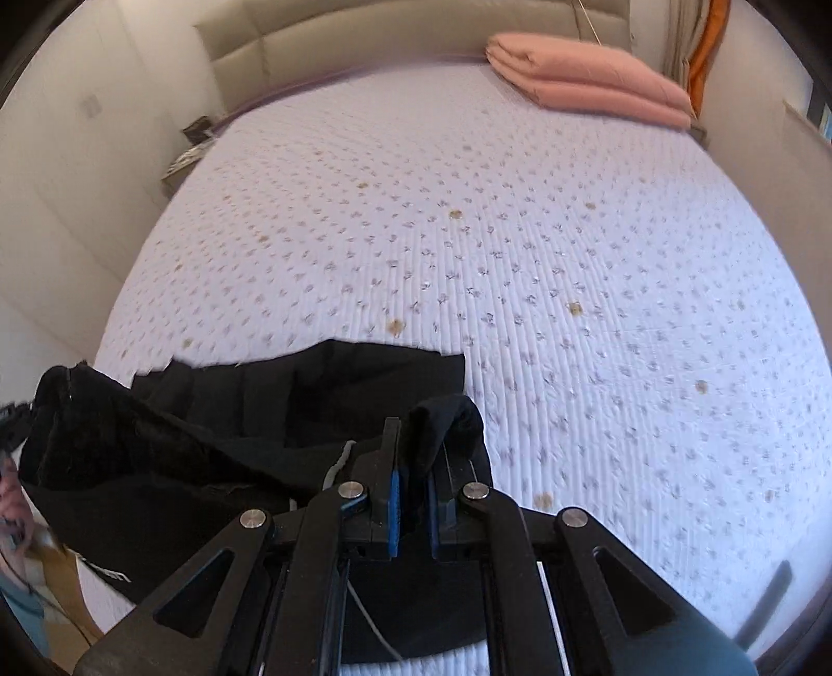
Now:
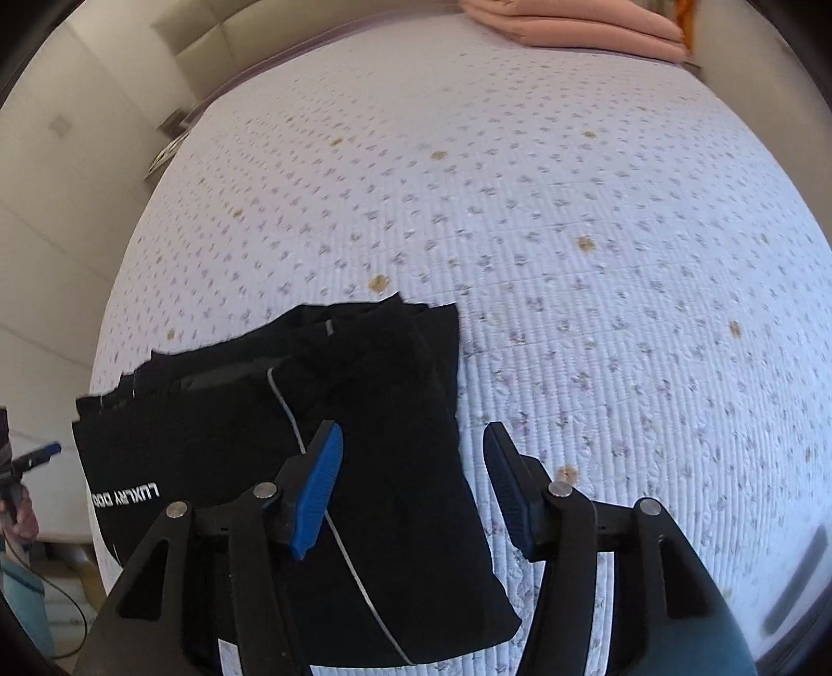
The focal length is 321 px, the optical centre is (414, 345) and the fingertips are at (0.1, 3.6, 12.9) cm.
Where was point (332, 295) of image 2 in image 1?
[352, 332]
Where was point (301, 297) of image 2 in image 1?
[323, 329]
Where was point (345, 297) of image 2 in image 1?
[364, 336]
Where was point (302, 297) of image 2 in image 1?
[324, 330]
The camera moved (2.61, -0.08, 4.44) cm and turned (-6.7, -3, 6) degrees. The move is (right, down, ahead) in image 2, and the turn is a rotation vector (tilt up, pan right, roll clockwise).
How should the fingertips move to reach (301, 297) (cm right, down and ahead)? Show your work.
In image 1: (323, 329)
Lens distortion: too large to triangulate
Depth ≈ 29.9 cm
Right of the camera ≈ -11.1 cm
Down from the camera ≈ -4.8 cm
Offset = (right, down, depth) - fingertips = (-11.1, -4.8, 29.9) - (0.1, 3.6, 12.9) = (-11.2, -8.4, 17.0) cm
Between the fingers? no
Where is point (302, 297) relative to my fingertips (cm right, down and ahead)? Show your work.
In image 1: (324, 330)
Lens distortion: too large to triangulate
Depth ≈ 29.9 cm
Right of the camera ≈ -11.0 cm
Down from the camera ≈ -4.8 cm
Offset = (right, down, depth) - fingertips = (-11.0, -4.8, 29.9) - (0.1, 3.6, 12.9) = (-11.1, -8.4, 17.0) cm
Between the fingers? no
